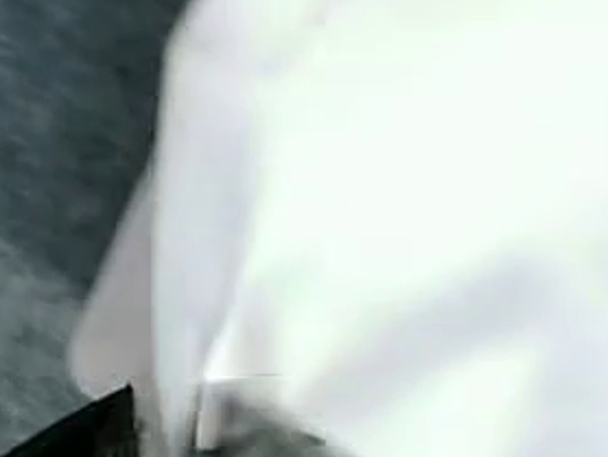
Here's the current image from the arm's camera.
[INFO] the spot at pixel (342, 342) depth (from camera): 6 in
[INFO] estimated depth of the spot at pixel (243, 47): 5 in
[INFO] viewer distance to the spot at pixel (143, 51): 5 in
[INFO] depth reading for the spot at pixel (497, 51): 5 in
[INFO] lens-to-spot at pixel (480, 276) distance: 6 in
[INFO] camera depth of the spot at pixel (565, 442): 6 in
